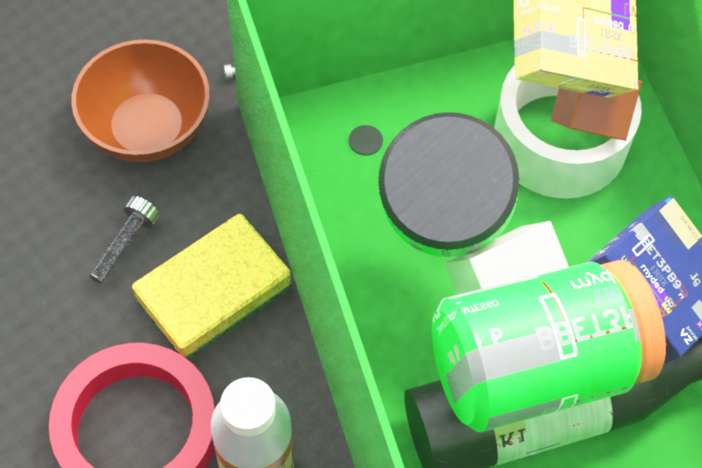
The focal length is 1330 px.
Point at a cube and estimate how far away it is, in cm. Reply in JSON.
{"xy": [596, 112], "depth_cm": 87.7}
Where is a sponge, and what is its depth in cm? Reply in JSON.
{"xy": [212, 286], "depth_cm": 87.7}
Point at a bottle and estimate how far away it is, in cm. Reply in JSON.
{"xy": [251, 428], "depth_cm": 73.6}
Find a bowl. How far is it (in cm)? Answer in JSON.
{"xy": [141, 100], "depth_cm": 96.8}
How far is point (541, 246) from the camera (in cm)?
81.4
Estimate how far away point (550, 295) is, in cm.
74.0
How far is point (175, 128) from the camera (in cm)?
95.8
